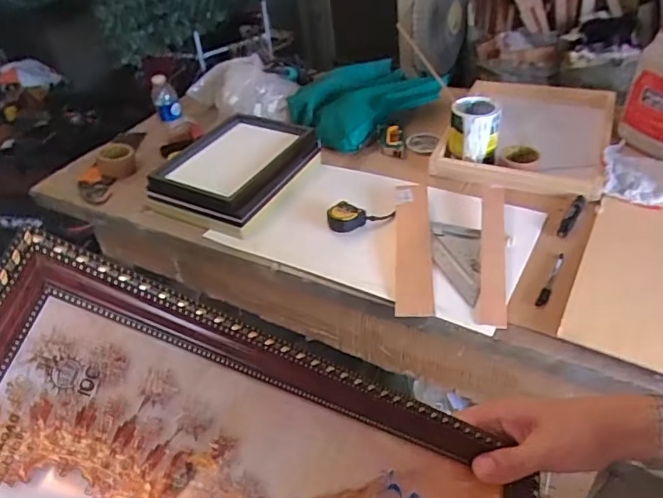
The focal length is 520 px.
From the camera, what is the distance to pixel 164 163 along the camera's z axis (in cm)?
136.0

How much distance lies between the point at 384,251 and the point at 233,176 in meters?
0.561

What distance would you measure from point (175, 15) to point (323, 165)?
1.310 metres

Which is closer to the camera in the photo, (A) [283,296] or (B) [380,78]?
(A) [283,296]

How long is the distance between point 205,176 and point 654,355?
1.070 metres

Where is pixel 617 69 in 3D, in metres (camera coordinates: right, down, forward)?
(0.995, -0.624, 1.808)

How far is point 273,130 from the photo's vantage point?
4.136 ft

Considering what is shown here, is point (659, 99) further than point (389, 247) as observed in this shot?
Yes

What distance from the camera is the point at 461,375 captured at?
0.929 meters

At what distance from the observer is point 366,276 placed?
0.933 metres

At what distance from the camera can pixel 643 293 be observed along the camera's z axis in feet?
2.919

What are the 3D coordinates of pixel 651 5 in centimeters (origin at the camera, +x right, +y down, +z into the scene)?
(139.2, -106.1, 226.4)

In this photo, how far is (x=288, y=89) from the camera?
4.757ft

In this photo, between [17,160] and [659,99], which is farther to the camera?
[17,160]

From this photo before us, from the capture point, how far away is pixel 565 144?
1433mm

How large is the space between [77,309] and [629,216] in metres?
1.044

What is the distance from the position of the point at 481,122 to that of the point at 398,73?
0.441 m

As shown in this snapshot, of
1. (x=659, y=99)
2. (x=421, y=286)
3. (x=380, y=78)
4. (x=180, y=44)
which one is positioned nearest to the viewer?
(x=421, y=286)

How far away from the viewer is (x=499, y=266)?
3.123 ft

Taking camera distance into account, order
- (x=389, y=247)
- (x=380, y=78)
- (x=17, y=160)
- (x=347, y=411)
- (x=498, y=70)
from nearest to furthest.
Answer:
(x=347, y=411)
(x=389, y=247)
(x=380, y=78)
(x=17, y=160)
(x=498, y=70)

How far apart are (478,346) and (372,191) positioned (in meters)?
0.495

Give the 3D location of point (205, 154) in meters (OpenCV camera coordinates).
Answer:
(-0.322, -0.240, 1.315)

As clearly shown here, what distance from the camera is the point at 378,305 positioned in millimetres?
913
